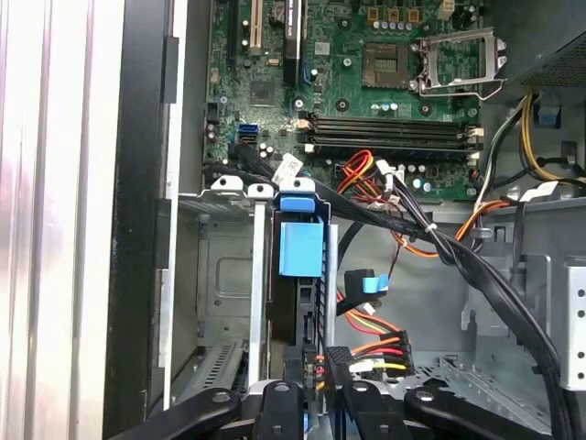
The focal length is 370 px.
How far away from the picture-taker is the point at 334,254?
18.8 cm

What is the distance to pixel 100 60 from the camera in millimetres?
339

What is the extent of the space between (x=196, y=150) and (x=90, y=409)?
254mm

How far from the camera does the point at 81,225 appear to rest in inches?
13.12

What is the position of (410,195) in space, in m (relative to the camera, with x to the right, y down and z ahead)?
(0.090, -0.021, 0.272)

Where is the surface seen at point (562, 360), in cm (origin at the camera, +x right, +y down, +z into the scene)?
(13.6, 6.8, 18.0)

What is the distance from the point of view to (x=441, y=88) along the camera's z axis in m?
0.319

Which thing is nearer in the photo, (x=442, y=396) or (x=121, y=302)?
(x=442, y=396)

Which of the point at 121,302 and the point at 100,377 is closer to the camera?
the point at 121,302

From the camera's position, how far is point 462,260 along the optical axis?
0.253 metres

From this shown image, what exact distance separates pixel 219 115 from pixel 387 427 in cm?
28.0

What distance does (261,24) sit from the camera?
0.312m

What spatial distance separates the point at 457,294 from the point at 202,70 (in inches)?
11.99

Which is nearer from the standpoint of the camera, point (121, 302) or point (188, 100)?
point (121, 302)

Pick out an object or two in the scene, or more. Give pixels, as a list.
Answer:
- blue-plugged disk wire (371,285)

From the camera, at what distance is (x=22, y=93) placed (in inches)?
13.13

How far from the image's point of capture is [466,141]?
0.314 m

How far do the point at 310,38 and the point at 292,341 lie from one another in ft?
0.885
